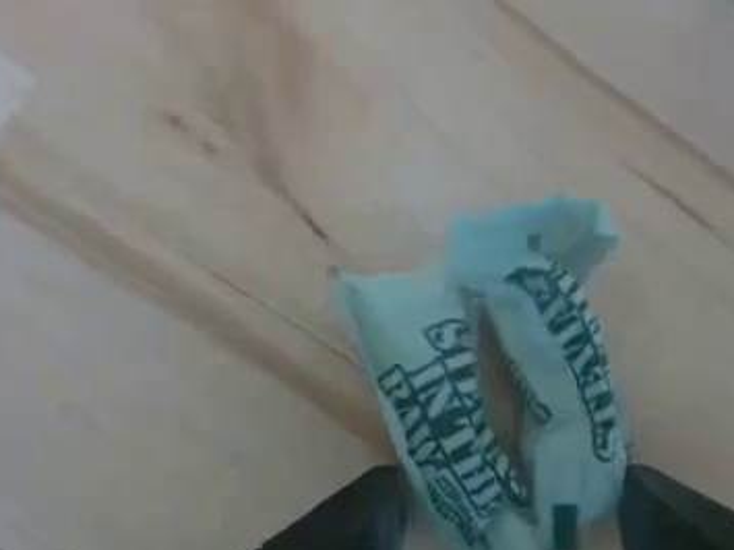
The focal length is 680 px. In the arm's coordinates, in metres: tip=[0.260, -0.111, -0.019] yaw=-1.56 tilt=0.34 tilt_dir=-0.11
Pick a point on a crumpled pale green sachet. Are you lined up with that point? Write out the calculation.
Crumpled pale green sachet: pixel (441, 424)
Going straight down, the gripper lands at: (512, 490)
Error right in the image ~ -0.012 m
Error up in the image ~ 0.012 m
Image right, in the arm's axes = (cos(yaw), sin(yaw)) = (cos(-1.56), sin(-1.56)) = (0.011, -1.000)
Image up, in the arm's axes = (-sin(yaw), cos(yaw)) = (1.000, 0.011)
Move = error right * image right + error up * image up = -0.012 * (0.011, -1.000) + 0.012 * (1.000, 0.011) = (0.012, 0.012) m
Goal = tip + move = (0.260, -0.111) + (0.012, 0.012) = (0.272, -0.099) m
Distance to move = sqrt(0.012**2 + 0.012**2) = 0.017 m
Lined up (within 0.02 m)? 0.017 < 0.02, so yes
